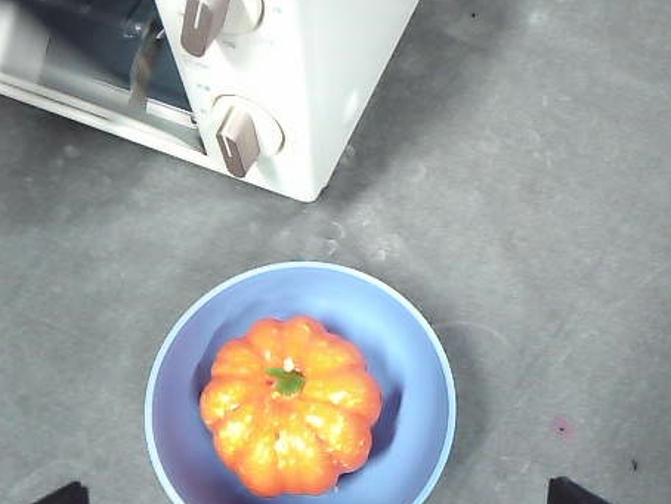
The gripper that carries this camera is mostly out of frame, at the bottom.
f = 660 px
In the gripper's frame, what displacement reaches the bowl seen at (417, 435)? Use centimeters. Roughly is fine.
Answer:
5 cm to the right, 8 cm down, 17 cm forward
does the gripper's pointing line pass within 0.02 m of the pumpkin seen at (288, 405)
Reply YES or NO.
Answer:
NO
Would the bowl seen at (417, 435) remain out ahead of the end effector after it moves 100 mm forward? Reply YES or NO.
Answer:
YES
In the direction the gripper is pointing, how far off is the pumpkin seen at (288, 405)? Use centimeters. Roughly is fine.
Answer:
approx. 15 cm
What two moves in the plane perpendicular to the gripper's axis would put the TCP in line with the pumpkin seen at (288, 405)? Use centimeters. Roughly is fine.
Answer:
1 cm to the left, 6 cm down
